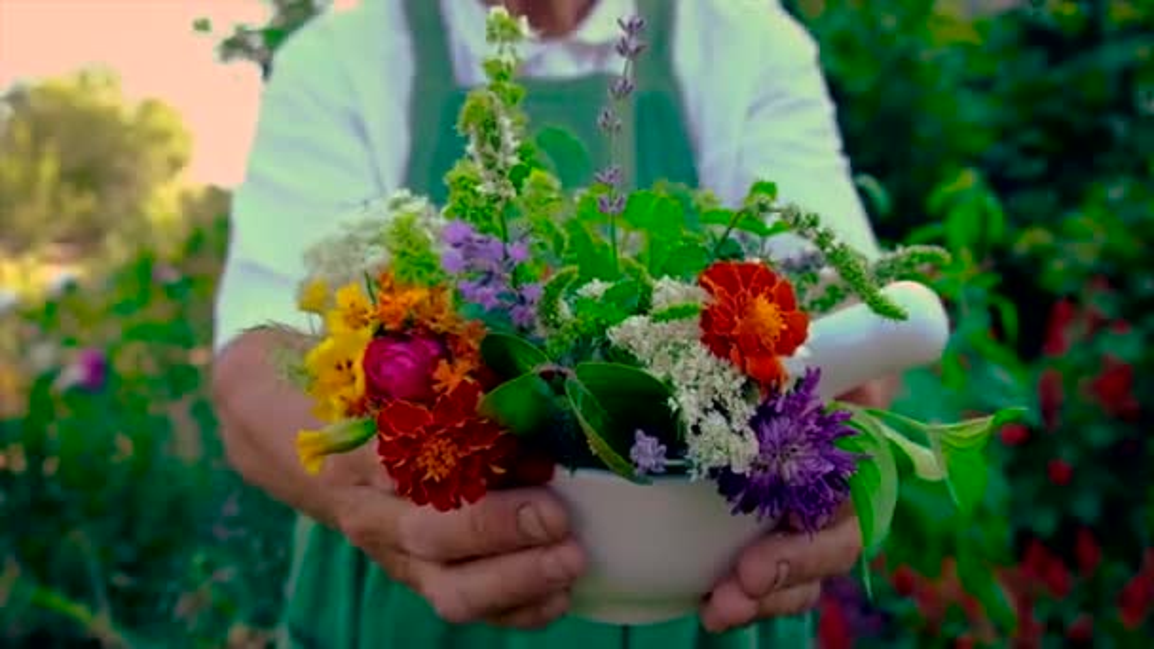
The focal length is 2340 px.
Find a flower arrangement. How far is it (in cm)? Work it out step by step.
Position in the image: (617, 333)
Opposite edges: (304, 281), (1010, 412)
Size in the image = sqrt((1010 - 304)^2 + (412 - 281)^2) = 718 px
Physical size: about 36.0 cm
Distance from the camera = focal length * physical size / size in the image = 2340 * 36.0 / 718 = 117.3 cm
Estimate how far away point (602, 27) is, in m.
1.616
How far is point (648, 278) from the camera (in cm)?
117.8
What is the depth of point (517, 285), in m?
1.178
